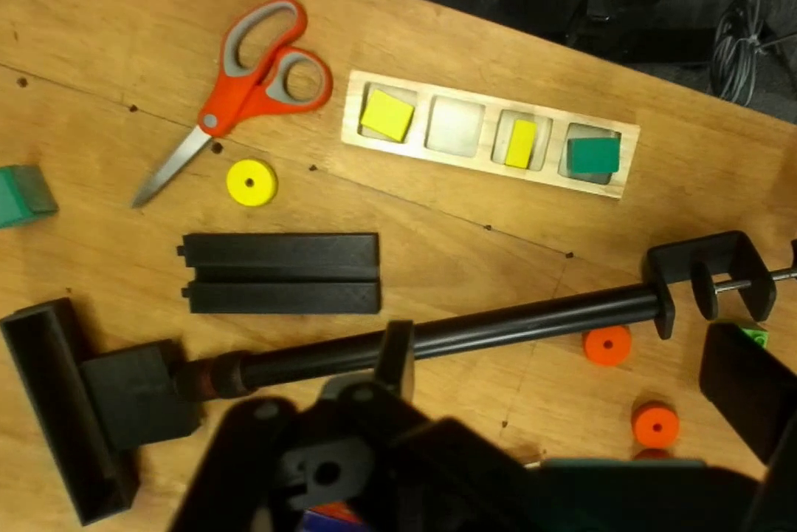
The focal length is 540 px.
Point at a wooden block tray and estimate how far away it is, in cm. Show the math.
Position in the image: (452, 154)
Edges: (345, 105), (630, 162)
Span in pixels = √((630 − 345)² + (162 − 105)²) = 291 px
Physical span ≈ 21.4 cm
Depth = focal length × physical span / span in pixels = 540 × 21.4 / 291 = 39.7 cm
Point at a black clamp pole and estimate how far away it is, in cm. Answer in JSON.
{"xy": [530, 325], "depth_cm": 40.1}
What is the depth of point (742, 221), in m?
0.41
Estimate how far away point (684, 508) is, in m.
0.09
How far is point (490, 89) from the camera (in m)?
0.40
